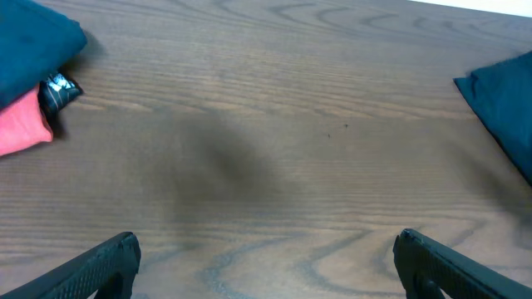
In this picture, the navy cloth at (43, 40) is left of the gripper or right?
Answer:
Left, I think.
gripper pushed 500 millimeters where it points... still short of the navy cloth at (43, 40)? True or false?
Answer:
false
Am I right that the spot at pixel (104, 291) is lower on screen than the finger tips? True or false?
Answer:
True.
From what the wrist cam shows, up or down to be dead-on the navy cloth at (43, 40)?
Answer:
Direction: up.
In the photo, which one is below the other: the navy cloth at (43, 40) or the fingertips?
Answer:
In the photo, the fingertips are below the navy cloth at (43, 40).
